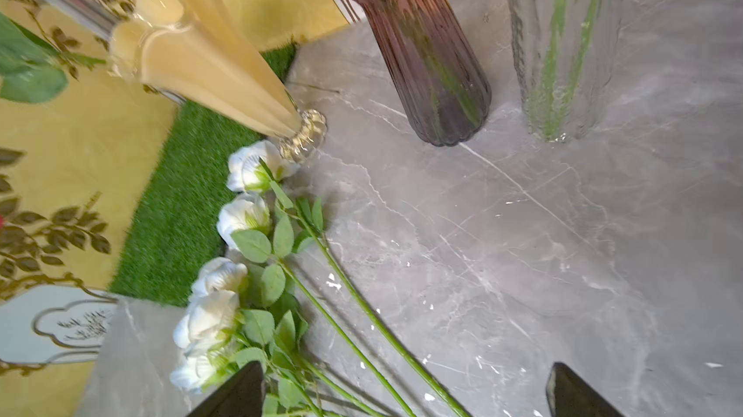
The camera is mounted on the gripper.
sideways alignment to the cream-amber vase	213 mm to the left
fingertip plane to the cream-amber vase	251 mm
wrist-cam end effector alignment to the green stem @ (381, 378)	22 mm to the left, then 190 mm down
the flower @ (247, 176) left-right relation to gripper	Left
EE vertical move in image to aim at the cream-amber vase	Up
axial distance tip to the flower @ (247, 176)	346 mm
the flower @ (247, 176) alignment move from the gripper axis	230 mm to the left, then 66 mm down
